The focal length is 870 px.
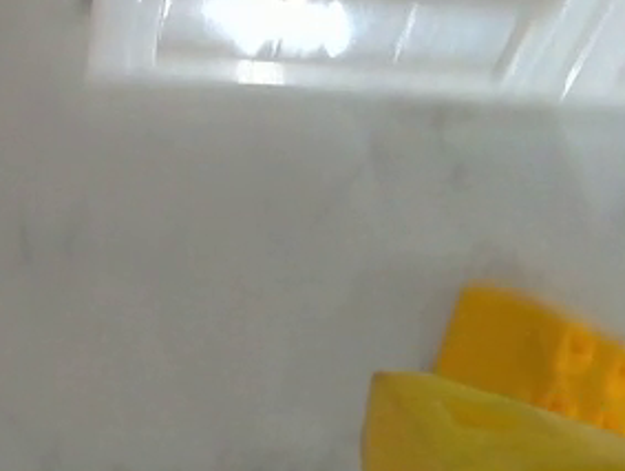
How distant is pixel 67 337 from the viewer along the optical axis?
21.8cm

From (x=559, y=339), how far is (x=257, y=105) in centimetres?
10.1

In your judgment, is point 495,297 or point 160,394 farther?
point 495,297

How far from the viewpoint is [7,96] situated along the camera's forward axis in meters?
0.214

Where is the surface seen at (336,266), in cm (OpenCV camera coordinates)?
(0.6, 0.8, 24.6)

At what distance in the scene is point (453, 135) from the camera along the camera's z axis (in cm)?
26.2

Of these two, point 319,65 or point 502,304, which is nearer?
point 319,65

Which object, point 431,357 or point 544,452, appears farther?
point 431,357

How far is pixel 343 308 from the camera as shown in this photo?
0.809 ft

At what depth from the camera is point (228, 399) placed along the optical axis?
23.3 centimetres

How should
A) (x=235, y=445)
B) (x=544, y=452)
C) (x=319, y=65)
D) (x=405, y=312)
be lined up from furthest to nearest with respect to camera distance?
(x=405, y=312) > (x=235, y=445) > (x=319, y=65) > (x=544, y=452)

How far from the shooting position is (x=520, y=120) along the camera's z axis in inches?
10.66

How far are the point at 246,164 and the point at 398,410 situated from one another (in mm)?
157

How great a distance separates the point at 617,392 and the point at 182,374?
0.116 m

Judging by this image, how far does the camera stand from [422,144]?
0.258 metres

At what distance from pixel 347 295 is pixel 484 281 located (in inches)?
1.67

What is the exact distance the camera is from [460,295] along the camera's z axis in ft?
0.852

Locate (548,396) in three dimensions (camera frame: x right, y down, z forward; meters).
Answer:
(0.060, 0.041, 0.243)

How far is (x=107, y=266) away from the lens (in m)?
0.222

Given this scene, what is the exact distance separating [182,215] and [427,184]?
73mm

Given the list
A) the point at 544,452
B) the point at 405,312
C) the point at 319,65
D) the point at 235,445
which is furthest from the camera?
the point at 405,312

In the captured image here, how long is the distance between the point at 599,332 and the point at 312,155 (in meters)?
0.102

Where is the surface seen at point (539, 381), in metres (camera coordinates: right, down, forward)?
(0.058, 0.037, 0.244)
